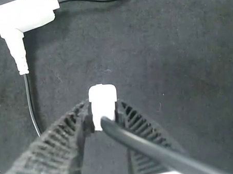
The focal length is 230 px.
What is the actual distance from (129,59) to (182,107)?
67 millimetres

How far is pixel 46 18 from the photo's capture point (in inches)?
7.81

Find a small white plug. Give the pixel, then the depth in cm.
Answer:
(102, 96), 12.7 cm

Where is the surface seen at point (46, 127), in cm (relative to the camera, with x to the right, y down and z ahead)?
(-6.2, 3.6, 21.0)

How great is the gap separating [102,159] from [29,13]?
5.47 inches

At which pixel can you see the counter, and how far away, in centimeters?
[190, 58], 22.5 centimeters

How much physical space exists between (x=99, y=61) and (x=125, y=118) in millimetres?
112

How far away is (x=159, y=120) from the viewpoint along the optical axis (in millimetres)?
218

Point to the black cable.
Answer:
(164, 153)

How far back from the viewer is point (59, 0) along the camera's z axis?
0.217m

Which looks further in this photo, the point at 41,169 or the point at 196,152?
the point at 196,152

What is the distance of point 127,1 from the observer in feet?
0.738

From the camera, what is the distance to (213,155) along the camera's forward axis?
0.719 ft

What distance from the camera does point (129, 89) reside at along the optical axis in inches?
8.58

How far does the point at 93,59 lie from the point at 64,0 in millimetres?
62

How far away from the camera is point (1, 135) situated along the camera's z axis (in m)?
0.207

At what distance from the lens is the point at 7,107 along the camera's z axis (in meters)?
0.209

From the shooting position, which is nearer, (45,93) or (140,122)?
(140,122)

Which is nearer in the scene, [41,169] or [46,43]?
[41,169]

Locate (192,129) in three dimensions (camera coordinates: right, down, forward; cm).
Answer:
(7.0, 4.0, 22.0)
